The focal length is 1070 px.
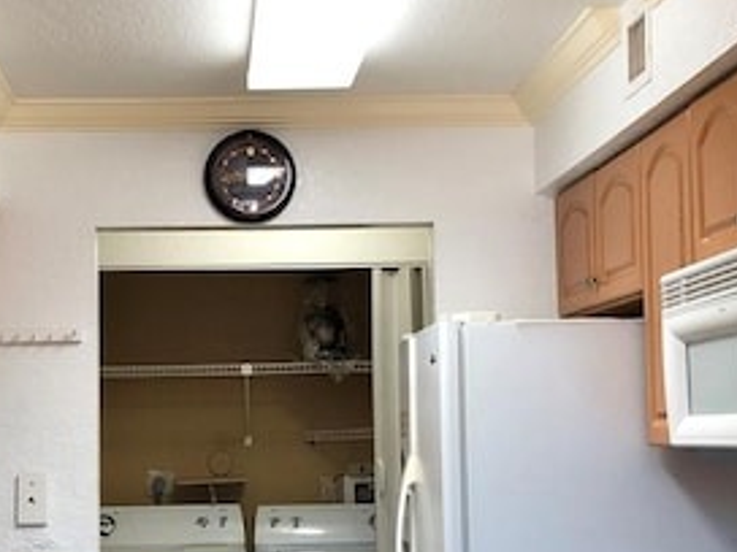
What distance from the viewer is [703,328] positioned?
2209mm

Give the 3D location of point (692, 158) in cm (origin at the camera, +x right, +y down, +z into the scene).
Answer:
(68, -24, 242)

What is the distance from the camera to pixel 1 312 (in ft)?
10.0

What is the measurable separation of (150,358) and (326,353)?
0.80m

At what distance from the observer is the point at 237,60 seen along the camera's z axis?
9.27 feet

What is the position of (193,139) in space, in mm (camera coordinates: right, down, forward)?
(-524, -405, 3189)

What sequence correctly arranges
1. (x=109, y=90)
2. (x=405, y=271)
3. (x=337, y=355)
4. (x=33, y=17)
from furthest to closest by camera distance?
(x=337, y=355) > (x=405, y=271) > (x=109, y=90) > (x=33, y=17)

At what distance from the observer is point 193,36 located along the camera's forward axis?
2.64 m

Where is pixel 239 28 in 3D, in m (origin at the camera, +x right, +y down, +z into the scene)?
(-0.31, -0.59, 2.61)

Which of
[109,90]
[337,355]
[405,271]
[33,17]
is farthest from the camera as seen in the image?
[337,355]

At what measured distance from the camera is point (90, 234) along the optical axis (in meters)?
3.12

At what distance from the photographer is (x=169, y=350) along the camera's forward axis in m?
4.79

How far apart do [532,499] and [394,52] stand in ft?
3.87

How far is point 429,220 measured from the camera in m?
3.27

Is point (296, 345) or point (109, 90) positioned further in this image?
point (296, 345)

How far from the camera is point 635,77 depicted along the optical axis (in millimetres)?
2581

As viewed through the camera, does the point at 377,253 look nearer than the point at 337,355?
Yes

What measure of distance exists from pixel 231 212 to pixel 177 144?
10.4 inches

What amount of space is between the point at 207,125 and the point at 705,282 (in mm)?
1553

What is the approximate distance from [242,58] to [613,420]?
4.27ft

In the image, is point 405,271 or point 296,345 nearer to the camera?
point 405,271

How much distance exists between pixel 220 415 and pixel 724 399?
2983 mm

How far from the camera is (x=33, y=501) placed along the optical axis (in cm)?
298
